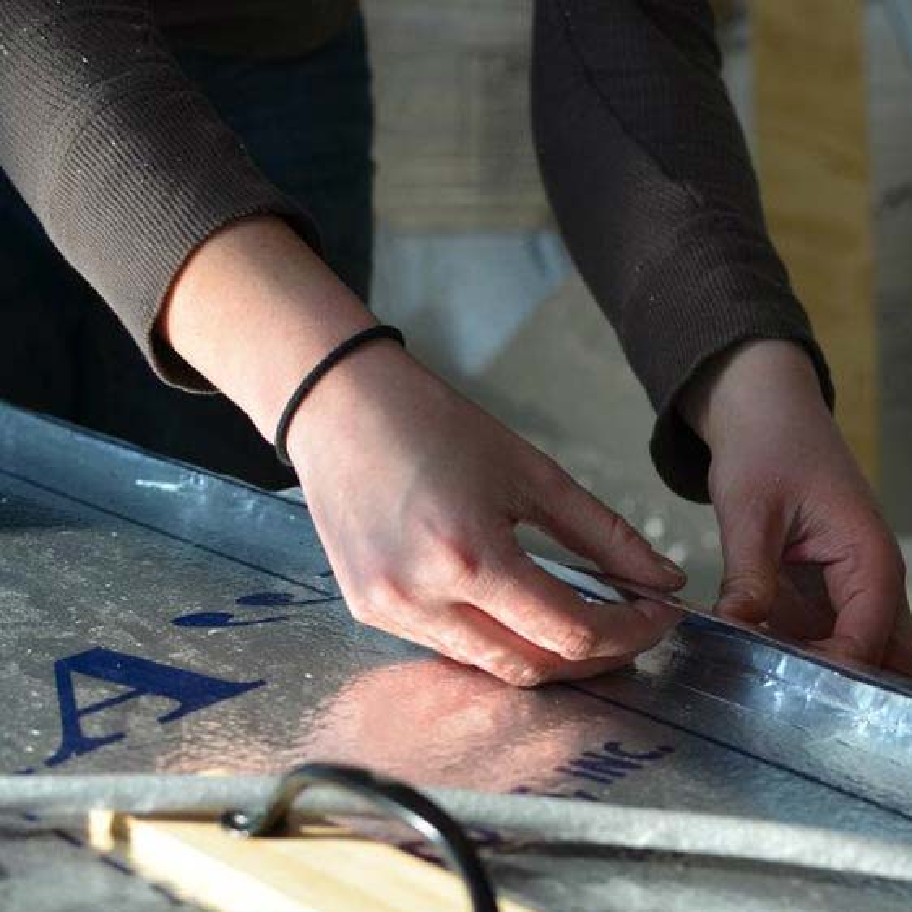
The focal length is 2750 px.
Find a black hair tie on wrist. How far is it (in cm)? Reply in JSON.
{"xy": [320, 374], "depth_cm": 103.5}
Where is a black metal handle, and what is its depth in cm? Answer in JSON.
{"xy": [430, 828], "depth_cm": 82.5}
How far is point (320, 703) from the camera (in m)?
1.00
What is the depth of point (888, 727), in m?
1.02
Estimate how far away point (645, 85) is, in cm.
132.3
